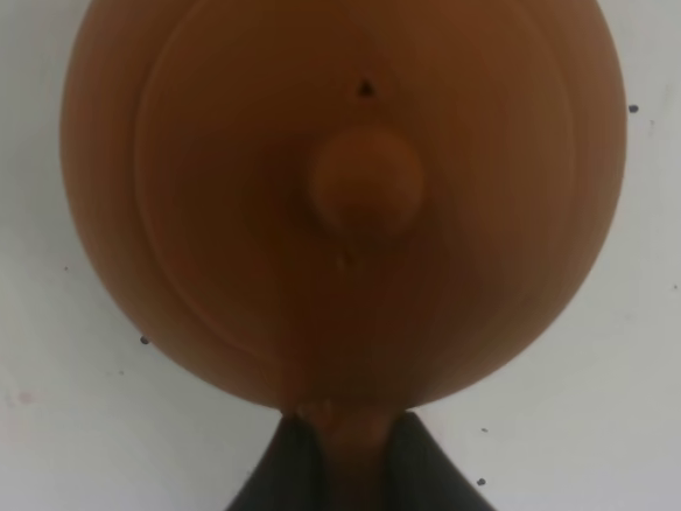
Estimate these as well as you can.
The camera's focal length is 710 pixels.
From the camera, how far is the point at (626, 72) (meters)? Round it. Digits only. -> 0.17
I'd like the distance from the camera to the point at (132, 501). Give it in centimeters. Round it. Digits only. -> 21
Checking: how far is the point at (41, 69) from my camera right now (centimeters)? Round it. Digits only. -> 18
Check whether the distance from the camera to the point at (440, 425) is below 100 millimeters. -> no
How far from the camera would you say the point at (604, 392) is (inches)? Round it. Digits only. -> 8
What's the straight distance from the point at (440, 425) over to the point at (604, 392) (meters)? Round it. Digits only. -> 0.05
